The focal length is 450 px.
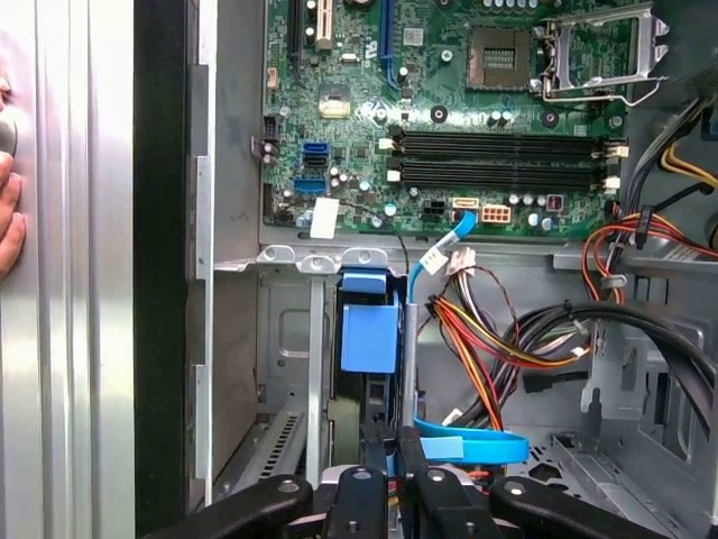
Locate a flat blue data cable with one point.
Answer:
[471, 448]

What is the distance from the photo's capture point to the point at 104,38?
1.055ft

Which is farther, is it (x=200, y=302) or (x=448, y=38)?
(x=448, y=38)

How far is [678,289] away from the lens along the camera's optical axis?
0.240 metres

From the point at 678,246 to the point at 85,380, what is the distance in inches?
16.69

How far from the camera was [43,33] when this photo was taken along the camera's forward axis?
0.323m

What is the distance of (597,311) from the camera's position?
259mm

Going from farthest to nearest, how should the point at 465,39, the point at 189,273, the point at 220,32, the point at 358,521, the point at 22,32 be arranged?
the point at 22,32 → the point at 465,39 → the point at 220,32 → the point at 189,273 → the point at 358,521

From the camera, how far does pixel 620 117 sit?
0.295 metres

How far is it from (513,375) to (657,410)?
0.133 m

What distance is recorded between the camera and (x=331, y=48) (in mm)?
300

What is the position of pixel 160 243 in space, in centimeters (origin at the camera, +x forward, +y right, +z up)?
(15.7, -7.0, 1.1)

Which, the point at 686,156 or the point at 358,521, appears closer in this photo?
the point at 358,521

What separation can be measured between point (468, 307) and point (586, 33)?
19.9 cm

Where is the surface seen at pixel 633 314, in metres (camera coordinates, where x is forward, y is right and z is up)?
(0.245, 0.152, -0.022)

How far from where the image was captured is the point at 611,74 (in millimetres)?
293

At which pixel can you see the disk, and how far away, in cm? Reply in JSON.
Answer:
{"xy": [369, 338], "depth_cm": 17.2}

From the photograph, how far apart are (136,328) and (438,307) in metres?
0.180

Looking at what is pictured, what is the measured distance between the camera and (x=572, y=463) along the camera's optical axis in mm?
283
